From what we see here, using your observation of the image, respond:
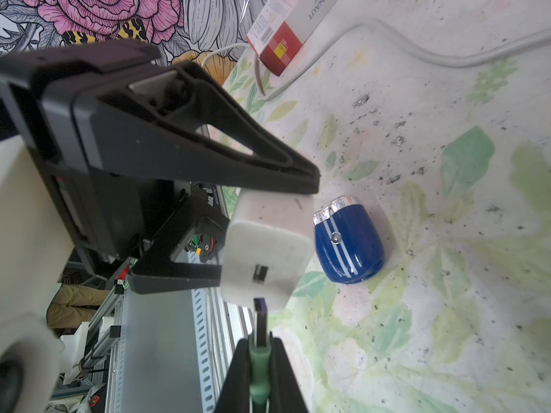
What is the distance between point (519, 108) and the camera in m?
0.177

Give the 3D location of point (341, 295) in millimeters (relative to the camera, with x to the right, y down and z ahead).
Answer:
(61, 79, 221)

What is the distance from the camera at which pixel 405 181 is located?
21.2 centimetres

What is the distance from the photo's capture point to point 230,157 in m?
0.084

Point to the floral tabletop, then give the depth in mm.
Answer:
[473,339], 155 mm

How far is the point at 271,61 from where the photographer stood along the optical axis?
0.382 meters

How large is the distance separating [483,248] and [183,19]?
0.625m

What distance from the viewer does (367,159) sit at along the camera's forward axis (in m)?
0.243

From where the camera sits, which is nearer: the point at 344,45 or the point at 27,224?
the point at 27,224

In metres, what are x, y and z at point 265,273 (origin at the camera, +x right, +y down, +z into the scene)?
(-0.004, 0.026, 0.093)

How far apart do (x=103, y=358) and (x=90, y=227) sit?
808 millimetres

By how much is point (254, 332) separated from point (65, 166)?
0.085 m

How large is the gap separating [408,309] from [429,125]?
0.478ft

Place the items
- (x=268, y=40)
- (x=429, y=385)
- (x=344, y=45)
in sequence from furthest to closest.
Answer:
1. (x=268, y=40)
2. (x=344, y=45)
3. (x=429, y=385)

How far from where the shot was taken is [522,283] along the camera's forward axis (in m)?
0.149

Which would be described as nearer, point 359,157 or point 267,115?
point 359,157

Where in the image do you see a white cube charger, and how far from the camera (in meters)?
(265,264), 0.090 meters

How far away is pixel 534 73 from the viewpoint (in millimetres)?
177

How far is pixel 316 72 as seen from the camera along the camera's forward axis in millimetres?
338
